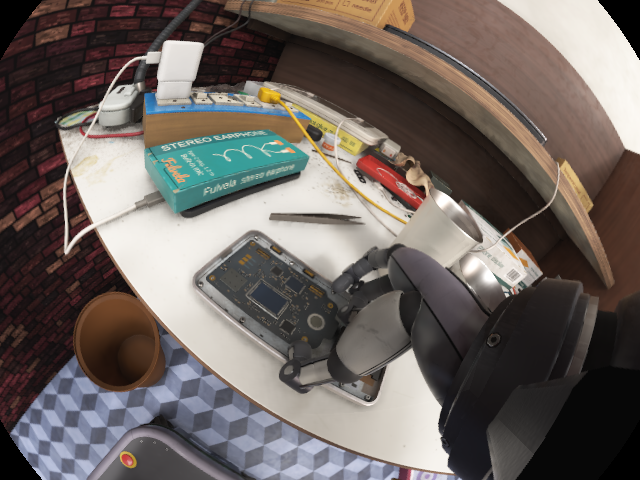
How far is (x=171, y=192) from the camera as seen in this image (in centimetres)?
13.6

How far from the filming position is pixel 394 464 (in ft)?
0.310

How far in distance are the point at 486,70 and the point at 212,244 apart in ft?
2.446

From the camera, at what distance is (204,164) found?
16.8 cm

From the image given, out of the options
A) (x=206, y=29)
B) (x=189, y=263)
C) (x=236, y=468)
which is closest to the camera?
(x=189, y=263)

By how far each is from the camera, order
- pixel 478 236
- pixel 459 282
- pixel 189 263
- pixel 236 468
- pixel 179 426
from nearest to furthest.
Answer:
1. pixel 459 282
2. pixel 189 263
3. pixel 478 236
4. pixel 236 468
5. pixel 179 426

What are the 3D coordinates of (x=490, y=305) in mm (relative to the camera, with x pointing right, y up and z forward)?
(249, -95, 246)

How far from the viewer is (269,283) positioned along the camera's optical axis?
0.491ft

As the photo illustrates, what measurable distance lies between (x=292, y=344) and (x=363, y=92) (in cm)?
68.2

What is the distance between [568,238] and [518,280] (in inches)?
17.16

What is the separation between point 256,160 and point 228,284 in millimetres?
129

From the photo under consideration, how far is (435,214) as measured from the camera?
152mm

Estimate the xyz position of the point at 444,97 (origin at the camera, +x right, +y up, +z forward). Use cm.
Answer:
(28.9, 33.1, 38.2)

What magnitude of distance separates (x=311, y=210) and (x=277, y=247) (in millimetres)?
76

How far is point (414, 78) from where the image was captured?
389mm

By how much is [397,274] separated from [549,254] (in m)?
0.865

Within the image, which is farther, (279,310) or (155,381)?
(155,381)

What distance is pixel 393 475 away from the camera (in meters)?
0.534

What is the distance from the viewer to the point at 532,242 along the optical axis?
51.2 centimetres

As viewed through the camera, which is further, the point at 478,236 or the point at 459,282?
the point at 478,236

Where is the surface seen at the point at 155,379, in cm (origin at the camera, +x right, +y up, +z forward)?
(-52.8, -44.8, 46.9)

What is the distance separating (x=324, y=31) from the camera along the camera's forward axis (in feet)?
1.049

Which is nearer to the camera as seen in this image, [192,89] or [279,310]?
[279,310]
